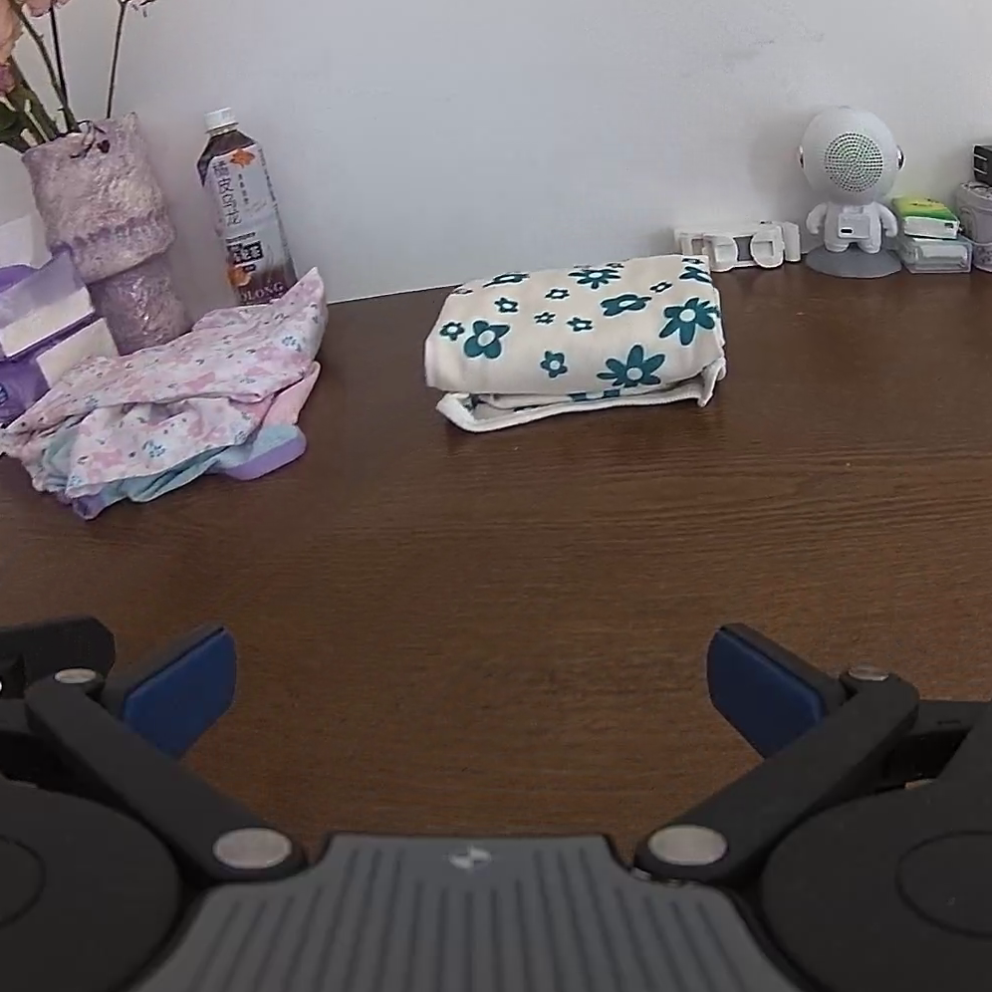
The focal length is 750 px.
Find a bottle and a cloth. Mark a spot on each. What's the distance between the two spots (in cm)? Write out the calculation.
Bottle: pixel (233, 169), depth: about 61.3 cm
Cloth: pixel (521, 346), depth: about 41.2 cm
Offset in the image plane: about 31.1 cm
Depth offset = 61.3 - 41.2 = 20.1 cm
Distance = sqrt(offset in the image plane^2 + depth offset^2) = sqrt(31.1^2 + 20.1^2) = 37.0 cm
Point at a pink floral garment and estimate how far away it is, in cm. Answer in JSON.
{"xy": [155, 408], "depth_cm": 47.9}
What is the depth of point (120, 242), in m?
0.637
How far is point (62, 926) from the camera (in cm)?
4.0
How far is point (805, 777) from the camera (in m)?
0.065
